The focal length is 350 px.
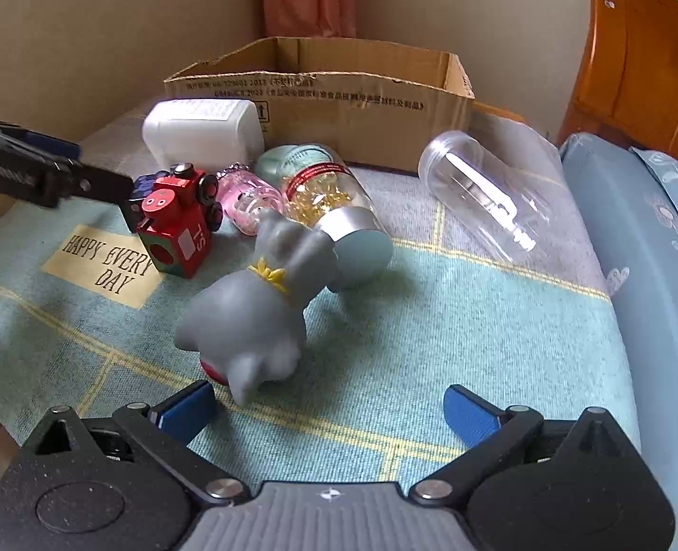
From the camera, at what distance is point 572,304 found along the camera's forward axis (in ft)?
0.64

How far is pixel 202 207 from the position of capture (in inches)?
7.59

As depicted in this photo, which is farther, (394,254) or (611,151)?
(611,151)

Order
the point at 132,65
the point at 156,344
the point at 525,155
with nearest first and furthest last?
1. the point at 156,344
2. the point at 525,155
3. the point at 132,65

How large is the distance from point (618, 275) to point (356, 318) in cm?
60.1

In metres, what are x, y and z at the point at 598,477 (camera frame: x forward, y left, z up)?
(0.045, -0.049, -0.036)

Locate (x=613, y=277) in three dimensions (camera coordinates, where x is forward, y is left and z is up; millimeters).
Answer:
(518, -516, 9)

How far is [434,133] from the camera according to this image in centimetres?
24.3

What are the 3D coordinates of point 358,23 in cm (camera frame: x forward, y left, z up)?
(93.9, -7.0, 82.5)

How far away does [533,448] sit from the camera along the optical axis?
7.6 cm

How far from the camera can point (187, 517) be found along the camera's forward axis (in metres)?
0.04

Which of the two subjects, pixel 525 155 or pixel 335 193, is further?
pixel 525 155

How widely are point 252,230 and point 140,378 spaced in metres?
0.11

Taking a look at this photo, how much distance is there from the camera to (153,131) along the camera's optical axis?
0.23m

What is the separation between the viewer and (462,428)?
4.67 inches

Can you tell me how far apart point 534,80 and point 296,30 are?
0.76m

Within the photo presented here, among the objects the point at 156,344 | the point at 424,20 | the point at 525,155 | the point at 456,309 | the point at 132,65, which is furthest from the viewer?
the point at 424,20

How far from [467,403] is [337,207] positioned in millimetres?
113

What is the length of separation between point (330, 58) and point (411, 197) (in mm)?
300

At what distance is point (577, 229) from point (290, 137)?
0.826 ft

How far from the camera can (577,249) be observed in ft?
0.77

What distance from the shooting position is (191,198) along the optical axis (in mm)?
181

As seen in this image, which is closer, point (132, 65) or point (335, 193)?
point (335, 193)
